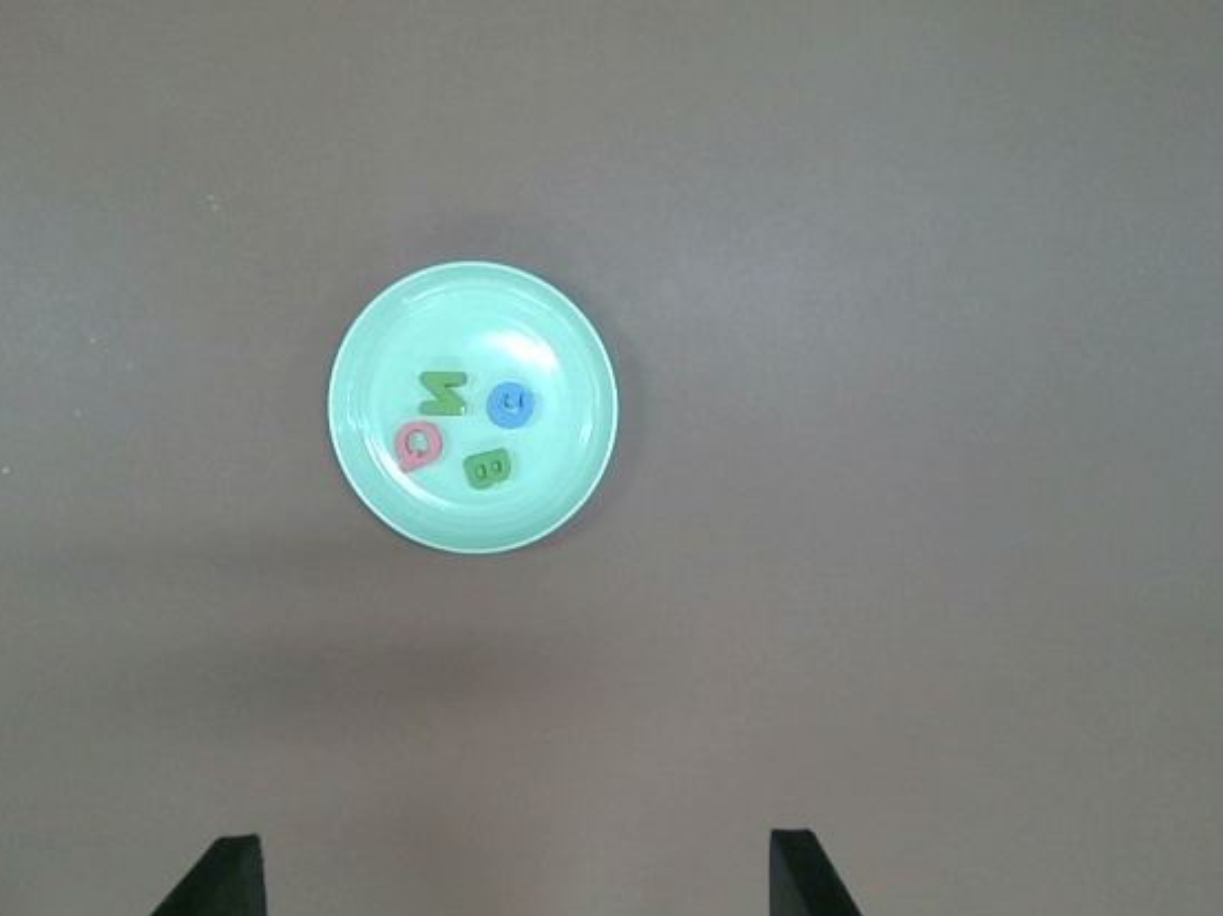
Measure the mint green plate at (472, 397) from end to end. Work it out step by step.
Real size ≈ 19.7 cm
Endpoints: (472, 264), (472, 552)
Size in pixels = 552 - 264 = 288 px
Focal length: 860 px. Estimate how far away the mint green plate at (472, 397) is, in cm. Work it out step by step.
Depth = focal length · real size / size in pixels = 860 · 19.7 / 288 = 58.8 cm
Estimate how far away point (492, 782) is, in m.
0.654
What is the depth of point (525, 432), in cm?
61.0
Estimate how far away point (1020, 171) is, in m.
0.585
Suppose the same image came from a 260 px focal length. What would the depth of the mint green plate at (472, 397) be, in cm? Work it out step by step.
Depth = focal length · real size / size in pixels = 260 · 19.7 / 288 = 17.8 cm
